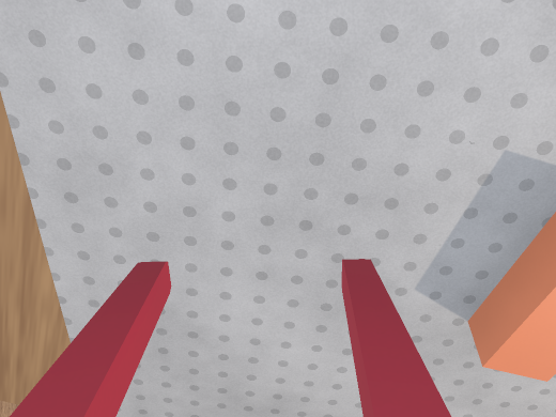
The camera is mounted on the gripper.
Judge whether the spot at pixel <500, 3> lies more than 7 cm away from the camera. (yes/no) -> Yes
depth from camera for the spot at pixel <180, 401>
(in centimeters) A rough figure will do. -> About 25 cm
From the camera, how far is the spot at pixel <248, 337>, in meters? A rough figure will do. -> About 0.21 m
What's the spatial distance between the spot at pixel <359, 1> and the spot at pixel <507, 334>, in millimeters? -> About 128 mm
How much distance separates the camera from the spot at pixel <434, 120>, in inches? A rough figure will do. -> About 6 in
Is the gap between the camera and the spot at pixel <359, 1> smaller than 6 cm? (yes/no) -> No
